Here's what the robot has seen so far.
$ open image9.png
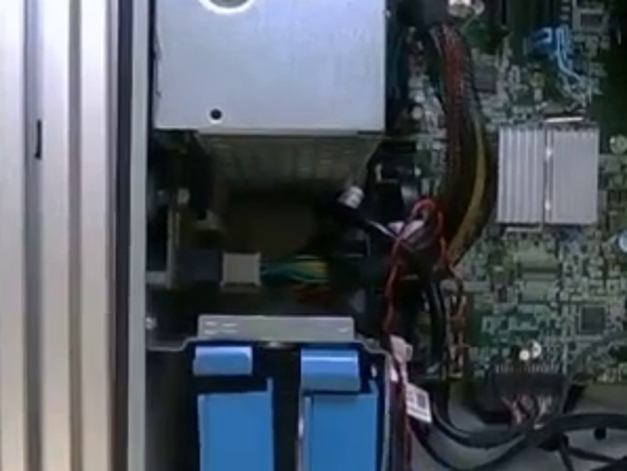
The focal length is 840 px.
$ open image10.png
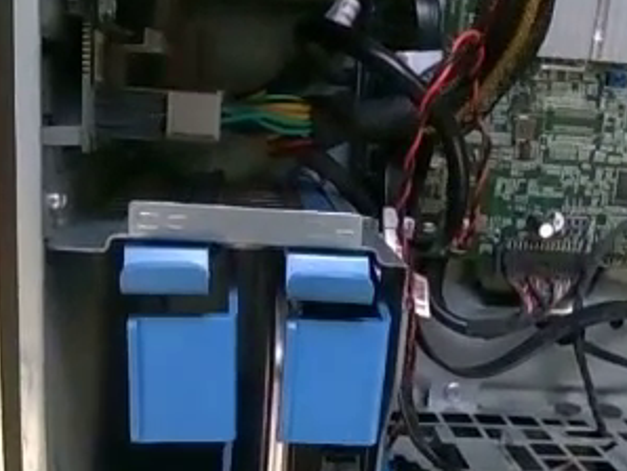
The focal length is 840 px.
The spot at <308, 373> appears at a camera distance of 16.2 cm.
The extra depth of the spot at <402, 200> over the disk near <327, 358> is 9.0 cm.
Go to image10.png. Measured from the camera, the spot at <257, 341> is 17.3 cm away.
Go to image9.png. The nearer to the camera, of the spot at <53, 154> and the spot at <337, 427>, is the spot at <337, 427>.
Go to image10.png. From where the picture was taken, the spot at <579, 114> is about 30.0 cm away.
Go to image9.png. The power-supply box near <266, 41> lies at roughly 23.1 cm from the camera.
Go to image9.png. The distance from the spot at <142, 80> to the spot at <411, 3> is 13.8 cm.
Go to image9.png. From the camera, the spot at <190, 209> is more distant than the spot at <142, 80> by 3.9 cm.
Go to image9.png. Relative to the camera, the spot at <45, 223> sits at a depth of 38.9 cm.
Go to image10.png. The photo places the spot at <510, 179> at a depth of 30.2 cm.
